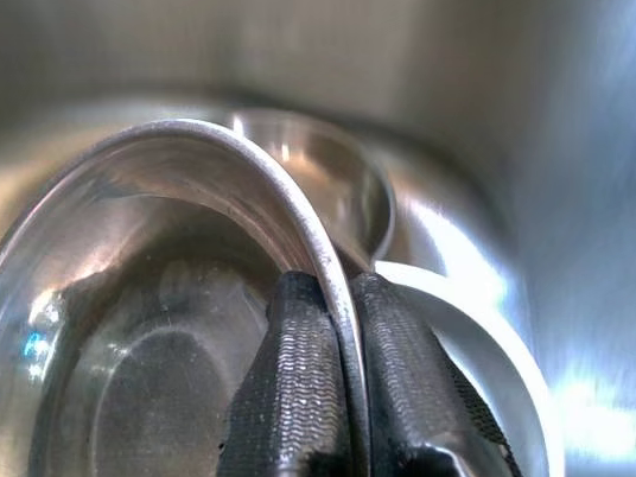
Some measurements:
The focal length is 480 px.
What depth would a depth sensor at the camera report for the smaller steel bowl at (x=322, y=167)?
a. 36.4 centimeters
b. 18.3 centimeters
a.
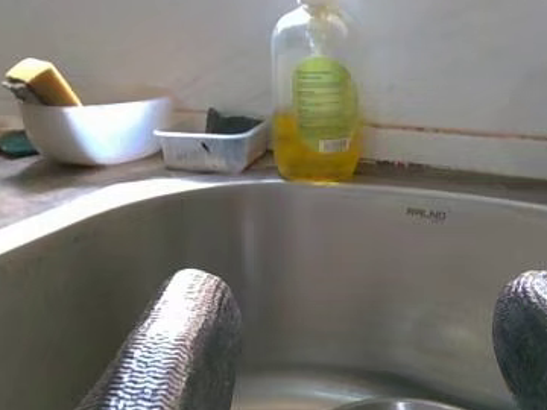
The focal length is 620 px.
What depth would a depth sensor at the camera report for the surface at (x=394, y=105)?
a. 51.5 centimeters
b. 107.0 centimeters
a.
